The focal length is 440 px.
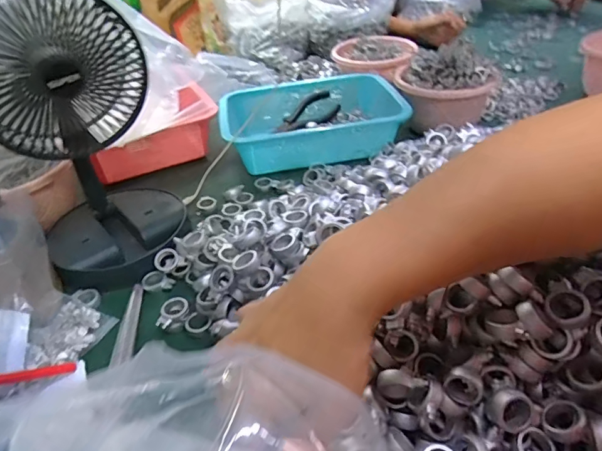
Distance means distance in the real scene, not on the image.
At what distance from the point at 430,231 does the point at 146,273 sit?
343 millimetres

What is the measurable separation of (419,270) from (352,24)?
0.88 m

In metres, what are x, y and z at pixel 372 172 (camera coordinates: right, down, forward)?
(0.071, -0.053, 0.440)

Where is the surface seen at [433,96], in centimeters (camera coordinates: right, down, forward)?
(18.3, -17.8, 61.0)

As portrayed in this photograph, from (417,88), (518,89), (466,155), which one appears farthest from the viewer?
(518,89)

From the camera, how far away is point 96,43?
433mm

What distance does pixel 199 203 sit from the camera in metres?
0.58

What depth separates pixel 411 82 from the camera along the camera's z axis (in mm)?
645

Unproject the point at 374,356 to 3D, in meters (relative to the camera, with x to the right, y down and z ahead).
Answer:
(0.053, 0.095, 0.321)

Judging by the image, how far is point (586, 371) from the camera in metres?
0.31

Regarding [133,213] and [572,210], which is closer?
[572,210]

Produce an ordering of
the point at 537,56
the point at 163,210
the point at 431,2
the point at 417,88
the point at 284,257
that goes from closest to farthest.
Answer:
the point at 284,257 → the point at 163,210 → the point at 417,88 → the point at 537,56 → the point at 431,2

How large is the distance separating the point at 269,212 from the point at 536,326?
0.30 meters

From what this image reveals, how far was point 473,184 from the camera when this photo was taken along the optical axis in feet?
0.74

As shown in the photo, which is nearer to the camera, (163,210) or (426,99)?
(163,210)

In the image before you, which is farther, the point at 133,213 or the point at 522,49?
the point at 522,49

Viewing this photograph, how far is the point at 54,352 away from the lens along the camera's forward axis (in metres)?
0.40

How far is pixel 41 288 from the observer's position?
1.404 ft

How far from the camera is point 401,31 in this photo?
3.303ft

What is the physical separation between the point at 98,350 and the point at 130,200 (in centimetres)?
21.4

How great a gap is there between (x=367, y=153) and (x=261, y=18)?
0.54m

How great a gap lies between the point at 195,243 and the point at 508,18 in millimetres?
952

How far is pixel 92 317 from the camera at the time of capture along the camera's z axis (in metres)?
0.43
